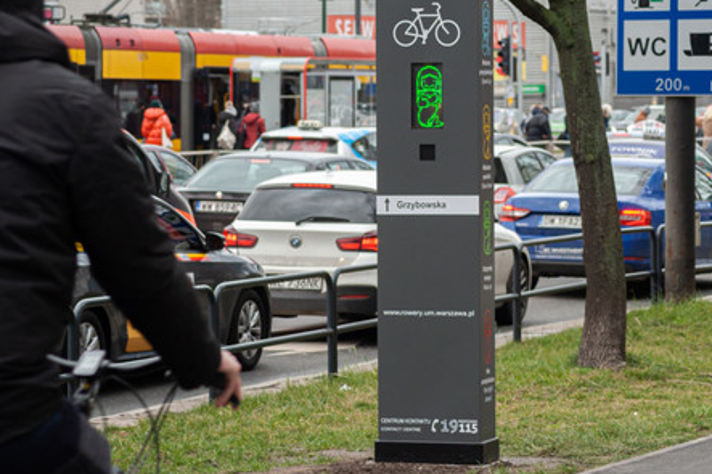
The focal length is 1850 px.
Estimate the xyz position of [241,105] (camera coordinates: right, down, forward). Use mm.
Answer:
(-2579, -2984, 42002)

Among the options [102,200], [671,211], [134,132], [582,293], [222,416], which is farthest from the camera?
[134,132]

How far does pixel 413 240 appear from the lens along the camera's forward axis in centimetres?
928

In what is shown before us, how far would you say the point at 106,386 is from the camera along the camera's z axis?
42.9 ft

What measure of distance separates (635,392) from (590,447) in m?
2.21

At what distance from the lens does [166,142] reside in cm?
3467

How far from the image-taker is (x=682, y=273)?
56.5 feet

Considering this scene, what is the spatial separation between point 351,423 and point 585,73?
3.13 m

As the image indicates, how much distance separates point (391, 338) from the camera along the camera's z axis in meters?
9.34

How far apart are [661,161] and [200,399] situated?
10.2 metres

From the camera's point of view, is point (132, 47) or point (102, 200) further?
point (132, 47)

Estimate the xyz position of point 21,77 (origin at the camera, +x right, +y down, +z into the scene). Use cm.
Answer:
(-60, -29, 336)

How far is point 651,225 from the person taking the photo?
19.6 m

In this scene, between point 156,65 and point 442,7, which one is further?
point 156,65

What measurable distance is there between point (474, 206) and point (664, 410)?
2651 mm

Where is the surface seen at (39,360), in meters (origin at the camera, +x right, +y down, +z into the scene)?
(-0.56, 0.22, 3.31)

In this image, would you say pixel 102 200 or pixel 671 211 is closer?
pixel 102 200

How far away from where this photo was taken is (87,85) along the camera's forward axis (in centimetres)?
341

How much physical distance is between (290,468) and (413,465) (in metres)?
0.62

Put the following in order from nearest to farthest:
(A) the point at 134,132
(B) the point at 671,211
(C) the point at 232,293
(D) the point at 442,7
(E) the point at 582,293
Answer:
(D) the point at 442,7 < (C) the point at 232,293 < (B) the point at 671,211 < (E) the point at 582,293 < (A) the point at 134,132

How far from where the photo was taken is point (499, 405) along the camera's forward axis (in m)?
11.4

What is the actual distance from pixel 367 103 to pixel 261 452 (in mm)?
34452

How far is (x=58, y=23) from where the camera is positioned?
123 feet
